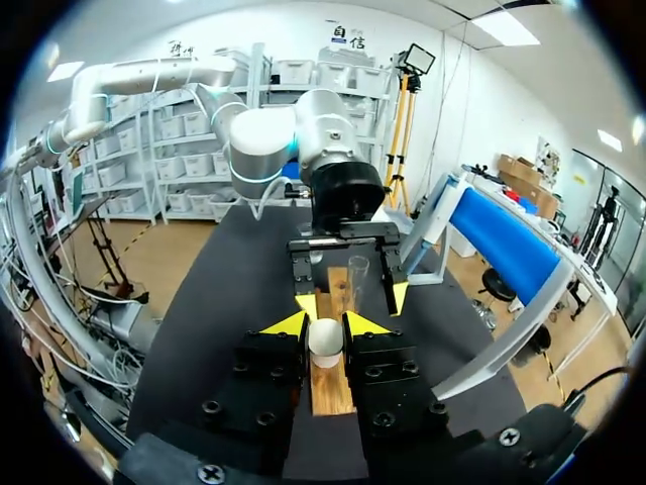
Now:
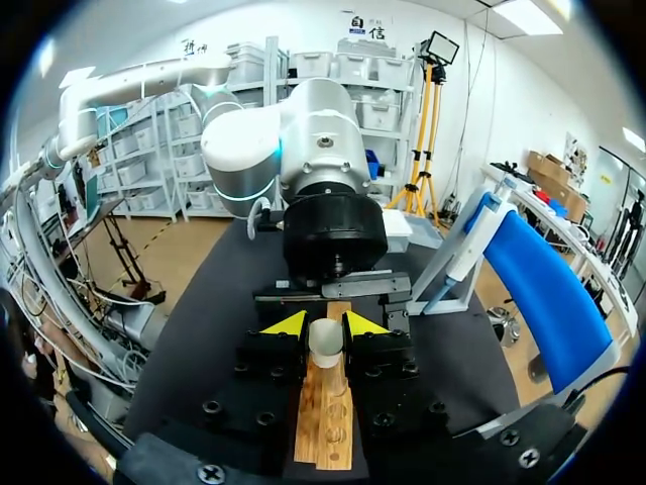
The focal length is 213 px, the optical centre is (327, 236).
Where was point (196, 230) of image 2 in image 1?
[176, 233]
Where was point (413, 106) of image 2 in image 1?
[388, 113]
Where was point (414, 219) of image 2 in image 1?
[390, 211]
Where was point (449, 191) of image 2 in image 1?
[421, 193]
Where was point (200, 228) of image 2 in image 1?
[180, 231]
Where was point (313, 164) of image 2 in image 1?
[328, 150]
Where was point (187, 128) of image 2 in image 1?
[170, 130]
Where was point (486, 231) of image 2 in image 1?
[449, 203]
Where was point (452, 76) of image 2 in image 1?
[426, 85]
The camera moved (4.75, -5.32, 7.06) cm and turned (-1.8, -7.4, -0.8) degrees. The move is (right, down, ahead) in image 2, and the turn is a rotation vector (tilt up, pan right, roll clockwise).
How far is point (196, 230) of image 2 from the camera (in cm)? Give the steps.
In image 1: (176, 233)
Lens distortion: too large to triangulate
Estimated depth: about 197.9 cm
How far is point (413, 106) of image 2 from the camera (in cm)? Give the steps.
In image 1: (388, 113)
Lens distortion: too large to triangulate
Estimated depth: about 135.9 cm
